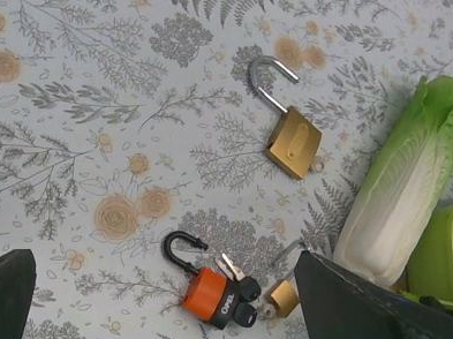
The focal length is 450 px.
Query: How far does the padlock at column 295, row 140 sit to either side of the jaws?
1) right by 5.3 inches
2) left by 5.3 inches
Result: 1
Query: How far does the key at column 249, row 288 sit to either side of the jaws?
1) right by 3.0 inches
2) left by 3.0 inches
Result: 1
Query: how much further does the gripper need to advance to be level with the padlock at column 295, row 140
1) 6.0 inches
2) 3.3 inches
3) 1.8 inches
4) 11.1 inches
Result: 4
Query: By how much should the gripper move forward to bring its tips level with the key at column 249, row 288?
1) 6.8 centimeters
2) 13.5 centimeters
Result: 2
